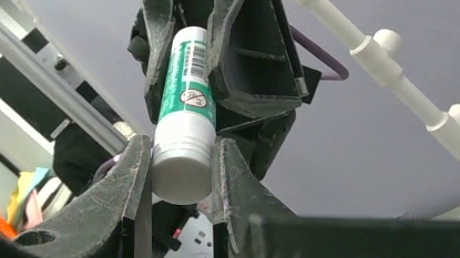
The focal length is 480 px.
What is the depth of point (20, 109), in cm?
103.4
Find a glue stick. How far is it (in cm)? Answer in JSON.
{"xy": [180, 175], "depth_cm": 13.9}
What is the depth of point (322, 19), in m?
0.60
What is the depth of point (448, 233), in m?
0.03
